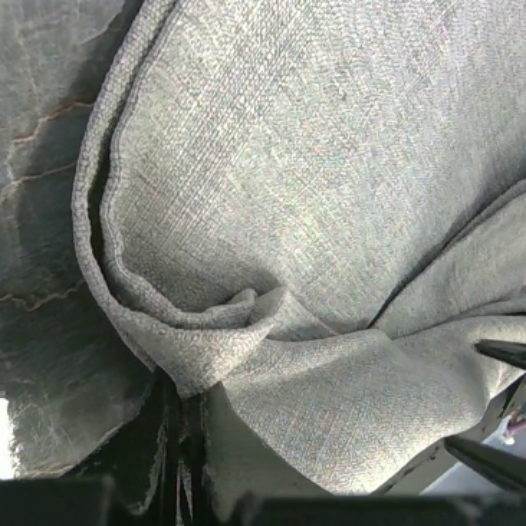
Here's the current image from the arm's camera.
left/right shift for the napkin at (329, 220) ... 4.1 cm to the right.
the napkin at (329, 220) camera range ... 16.3 cm.
